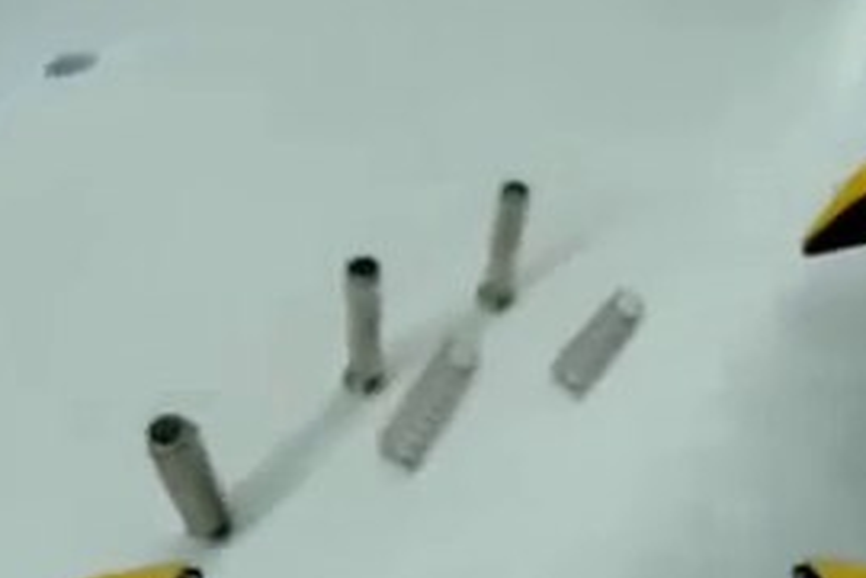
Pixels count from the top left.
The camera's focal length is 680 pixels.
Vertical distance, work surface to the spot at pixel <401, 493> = 0.0 centimeters
